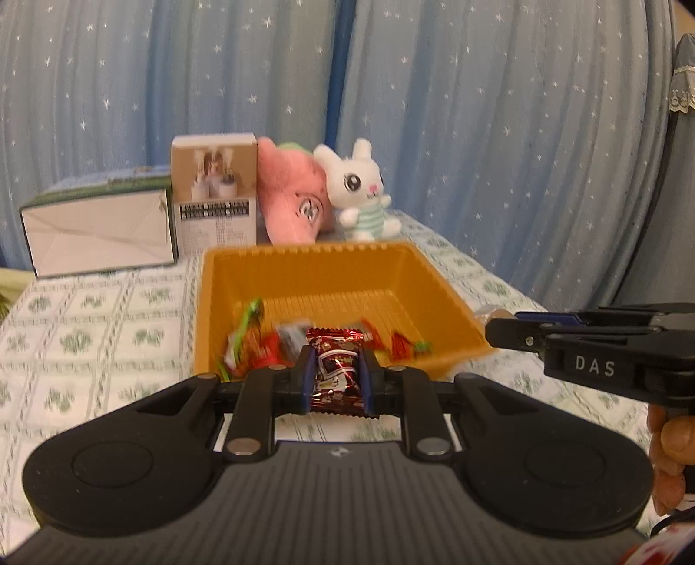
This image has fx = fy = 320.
Which has the larger distance to the camera, the point at x=238, y=358 or the point at x=384, y=90? My answer is the point at x=384, y=90.
As seen in the photo, which lies farther from the camera: the point at x=248, y=526 or the point at x=382, y=302? The point at x=382, y=302, it's more distant.
From the camera's viewpoint, is the point at x=98, y=367 closer in than the point at x=271, y=88? (yes/no) yes
Say the depth of the point at x=266, y=255. Use inches. Depth: 15.0 in.
